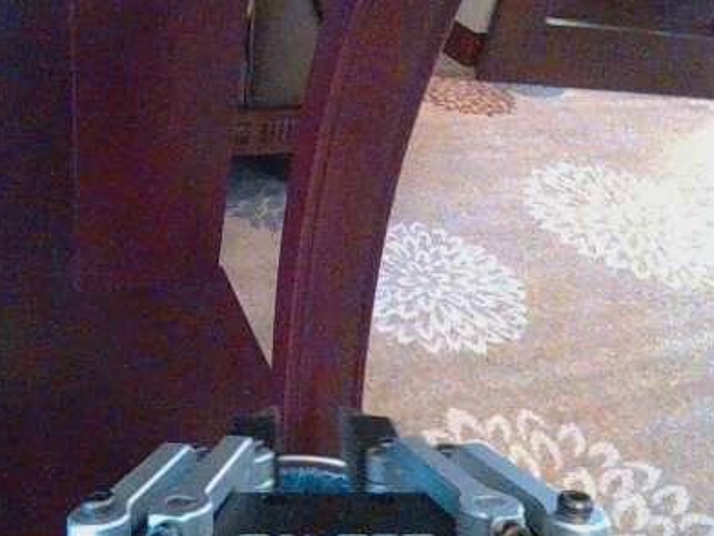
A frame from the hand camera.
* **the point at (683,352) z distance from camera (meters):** 1.117
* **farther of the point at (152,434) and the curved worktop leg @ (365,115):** point at (152,434)
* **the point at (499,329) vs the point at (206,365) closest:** point at (206,365)
